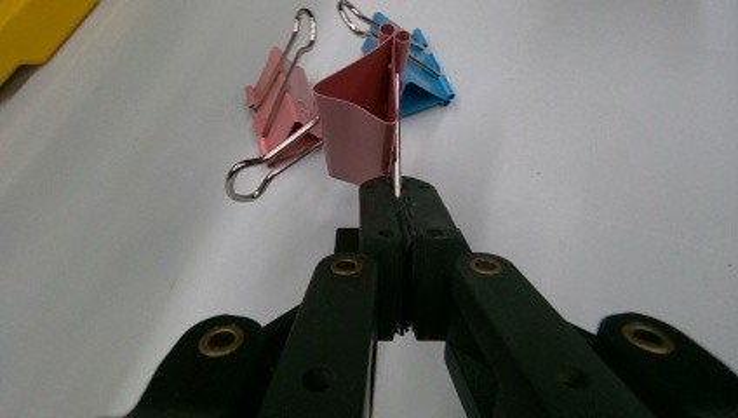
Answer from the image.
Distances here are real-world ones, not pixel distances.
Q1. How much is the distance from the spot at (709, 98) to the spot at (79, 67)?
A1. 0.293 metres

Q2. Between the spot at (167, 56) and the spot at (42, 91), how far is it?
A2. 0.065 metres

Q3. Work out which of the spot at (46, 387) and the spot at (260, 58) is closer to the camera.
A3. the spot at (46, 387)

